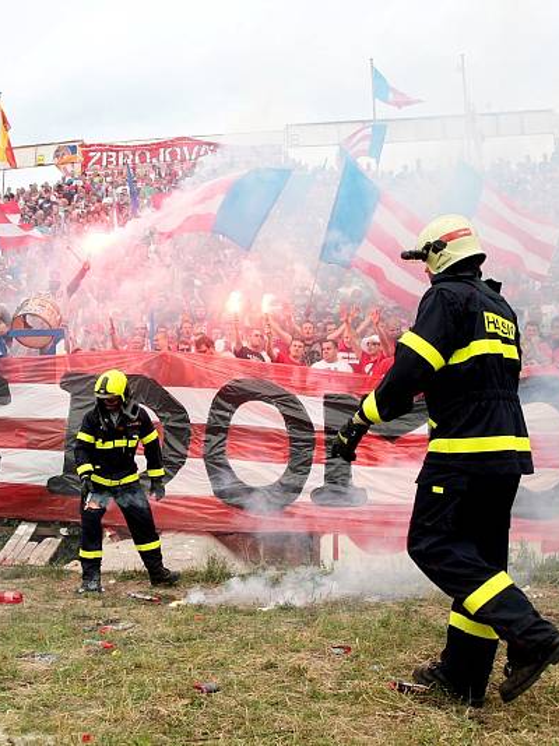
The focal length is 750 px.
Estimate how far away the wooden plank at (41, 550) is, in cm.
718.8
